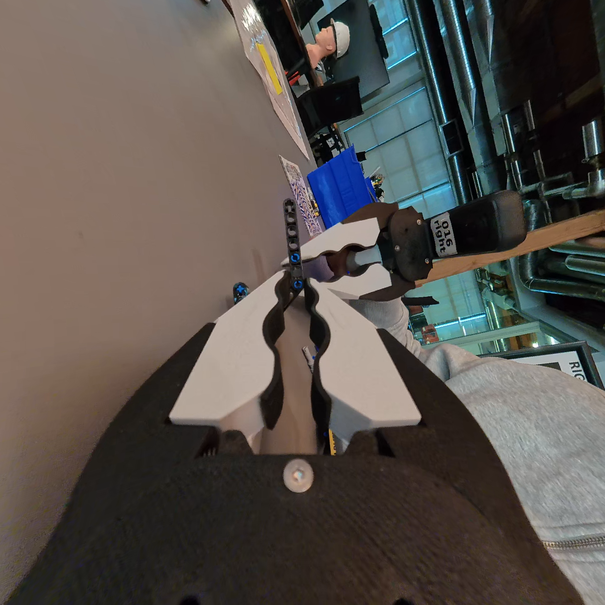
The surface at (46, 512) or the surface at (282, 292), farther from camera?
the surface at (282, 292)

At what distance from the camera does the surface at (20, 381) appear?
7 centimeters

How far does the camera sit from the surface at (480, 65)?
372 centimeters

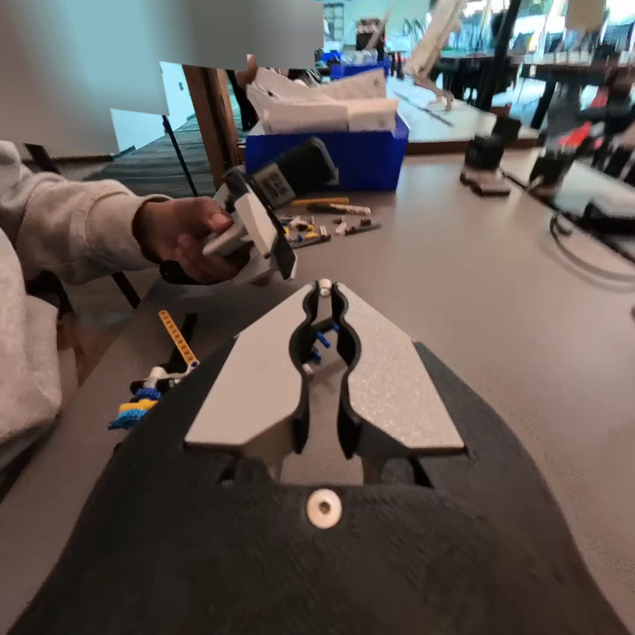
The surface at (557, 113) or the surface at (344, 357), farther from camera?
the surface at (557, 113)

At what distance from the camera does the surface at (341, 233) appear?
43 centimeters

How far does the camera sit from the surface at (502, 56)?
118 centimeters

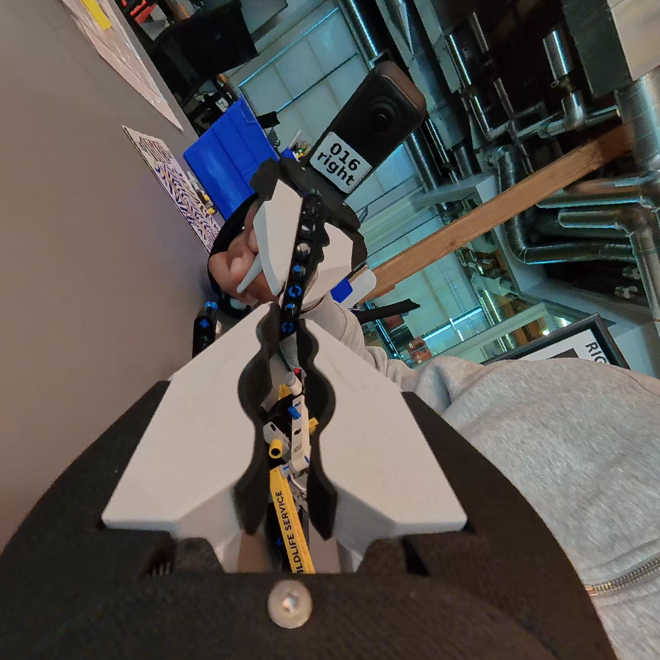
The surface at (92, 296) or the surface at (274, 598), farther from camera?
the surface at (92, 296)

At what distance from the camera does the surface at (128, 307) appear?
19 centimeters

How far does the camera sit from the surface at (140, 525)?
6 centimeters

